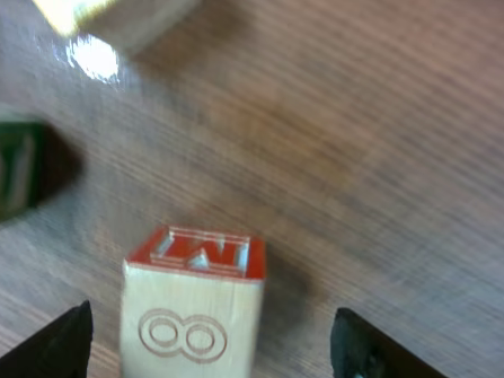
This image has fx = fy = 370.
From the fingertips, the distance to the numbered cube seen at (194, 271) comes to 1 inch.
